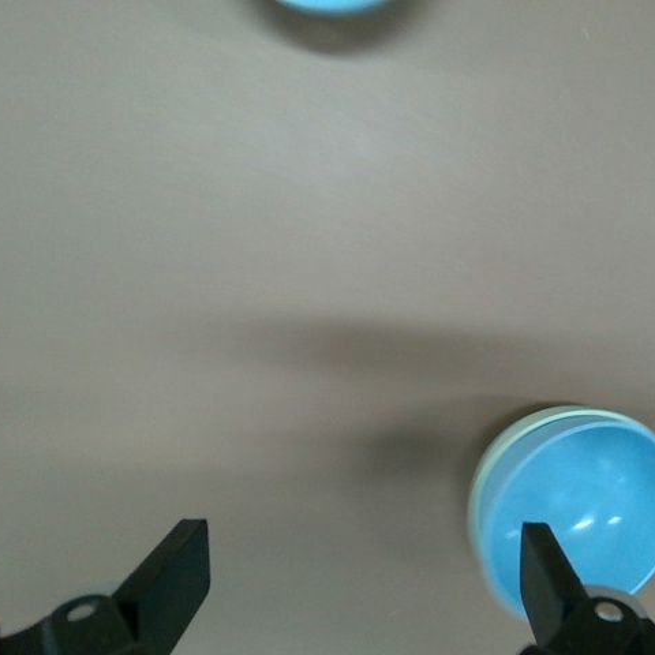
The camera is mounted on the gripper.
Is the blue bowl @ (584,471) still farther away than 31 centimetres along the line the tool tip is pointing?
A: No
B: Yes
A: No

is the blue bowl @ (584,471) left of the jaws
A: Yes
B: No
B: No

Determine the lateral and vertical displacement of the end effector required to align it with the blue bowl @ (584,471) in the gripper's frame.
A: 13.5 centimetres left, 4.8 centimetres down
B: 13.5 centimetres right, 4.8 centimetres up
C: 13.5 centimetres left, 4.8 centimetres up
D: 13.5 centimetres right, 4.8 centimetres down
D: 13.5 centimetres right, 4.8 centimetres down

